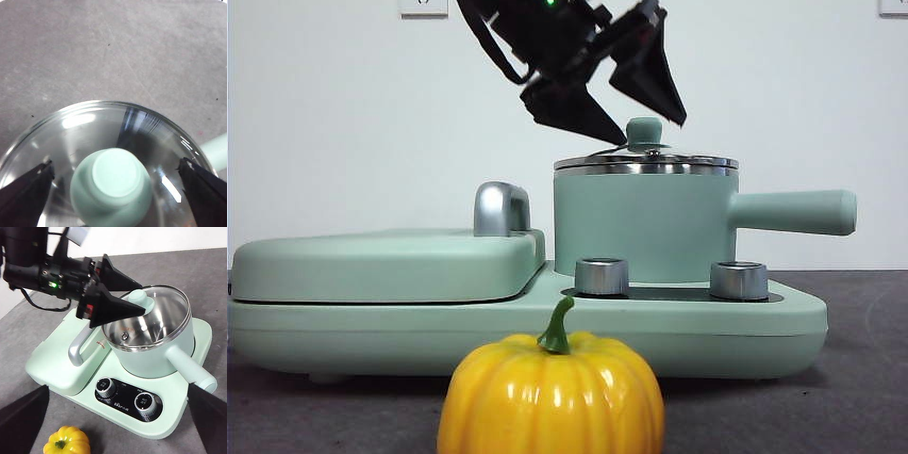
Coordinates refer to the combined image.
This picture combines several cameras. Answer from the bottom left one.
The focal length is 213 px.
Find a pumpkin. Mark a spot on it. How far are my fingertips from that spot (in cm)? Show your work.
Where the fingertips would meet: pixel (119, 391), depth ≈ 12.3 cm
Pumpkin: pixel (67, 441), depth ≈ 36.8 cm
Forward = object depth - fingertip depth = 36.8 - 12.3 = 24.5 cm
Right of the fingertips ≈ -8.8 cm
Down from the fingertips ≈ 14.4 cm
Total distance = √(forward² + right² + down²) = √(24.5² + (-8.8)² + 14.4²) = 29.7 cm
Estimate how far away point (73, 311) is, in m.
0.568
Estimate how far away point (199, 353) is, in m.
0.387
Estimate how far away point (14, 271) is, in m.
0.288
